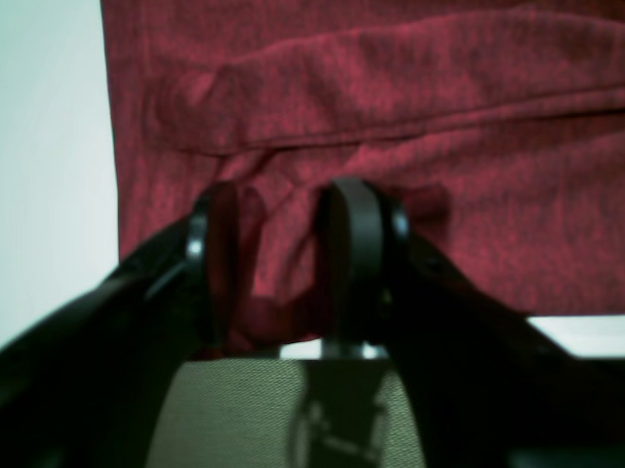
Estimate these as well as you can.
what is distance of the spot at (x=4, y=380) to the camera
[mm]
Approximately 50 millimetres.

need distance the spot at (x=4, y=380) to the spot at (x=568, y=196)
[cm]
Approximately 15.3 centimetres.

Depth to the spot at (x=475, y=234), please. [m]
Approximately 0.127 metres.

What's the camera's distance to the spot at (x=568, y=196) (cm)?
Approximately 13.0 centimetres.

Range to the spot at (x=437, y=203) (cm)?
Approximately 12.9 centimetres.

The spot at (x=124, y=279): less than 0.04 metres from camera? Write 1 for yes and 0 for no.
0

